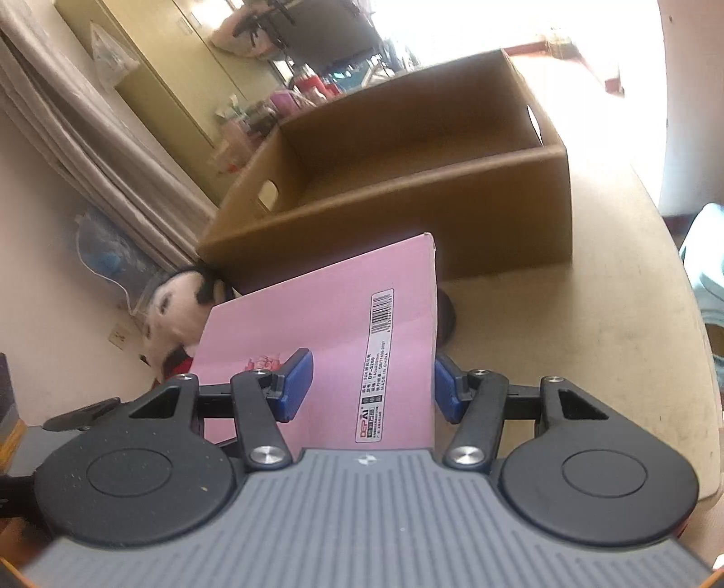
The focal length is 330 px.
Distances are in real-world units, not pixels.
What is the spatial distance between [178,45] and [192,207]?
2.527 ft

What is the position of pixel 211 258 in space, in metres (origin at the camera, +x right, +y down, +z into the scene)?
(-0.176, -0.019, 0.357)

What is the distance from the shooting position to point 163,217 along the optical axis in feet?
3.66

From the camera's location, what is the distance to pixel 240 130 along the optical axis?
1.04 meters

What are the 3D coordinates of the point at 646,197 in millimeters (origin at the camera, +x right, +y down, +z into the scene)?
(301, -83, 263)

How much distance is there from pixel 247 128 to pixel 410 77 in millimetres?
866

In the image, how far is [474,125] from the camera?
0.46m

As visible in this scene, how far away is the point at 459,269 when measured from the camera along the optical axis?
0.30 metres

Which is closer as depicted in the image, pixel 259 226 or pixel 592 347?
pixel 592 347

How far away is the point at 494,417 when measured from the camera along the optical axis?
0.07m

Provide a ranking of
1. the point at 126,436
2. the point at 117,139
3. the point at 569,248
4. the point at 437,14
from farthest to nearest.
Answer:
1. the point at 437,14
2. the point at 117,139
3. the point at 569,248
4. the point at 126,436

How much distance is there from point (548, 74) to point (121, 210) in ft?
7.79

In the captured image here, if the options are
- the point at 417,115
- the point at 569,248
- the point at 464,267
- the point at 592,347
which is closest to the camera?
the point at 592,347

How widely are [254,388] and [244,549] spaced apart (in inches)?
2.12

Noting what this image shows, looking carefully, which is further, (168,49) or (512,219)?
(168,49)

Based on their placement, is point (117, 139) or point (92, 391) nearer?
point (117, 139)

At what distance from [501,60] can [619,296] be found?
34.4cm

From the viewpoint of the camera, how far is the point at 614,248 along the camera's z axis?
0.25 metres

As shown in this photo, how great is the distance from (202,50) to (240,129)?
25.17 inches

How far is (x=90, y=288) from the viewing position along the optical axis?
109.5 cm

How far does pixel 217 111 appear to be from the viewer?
4.158 ft

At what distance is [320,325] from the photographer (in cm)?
16.4

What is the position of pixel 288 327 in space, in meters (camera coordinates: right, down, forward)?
(-0.041, 0.028, 0.176)
